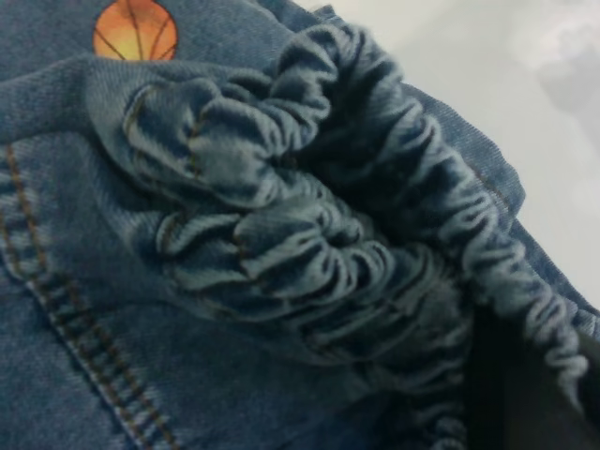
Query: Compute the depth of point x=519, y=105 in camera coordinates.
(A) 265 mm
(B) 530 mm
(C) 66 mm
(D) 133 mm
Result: (A)
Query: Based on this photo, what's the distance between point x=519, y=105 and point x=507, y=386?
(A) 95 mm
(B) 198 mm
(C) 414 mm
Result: (B)
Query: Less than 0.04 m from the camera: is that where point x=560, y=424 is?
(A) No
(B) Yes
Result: (A)
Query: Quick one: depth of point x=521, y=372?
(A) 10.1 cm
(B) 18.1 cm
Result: (A)
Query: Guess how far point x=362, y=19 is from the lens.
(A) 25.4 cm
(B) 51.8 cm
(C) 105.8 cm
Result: (A)
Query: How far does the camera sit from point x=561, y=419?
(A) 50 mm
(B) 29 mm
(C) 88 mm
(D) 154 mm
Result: (C)
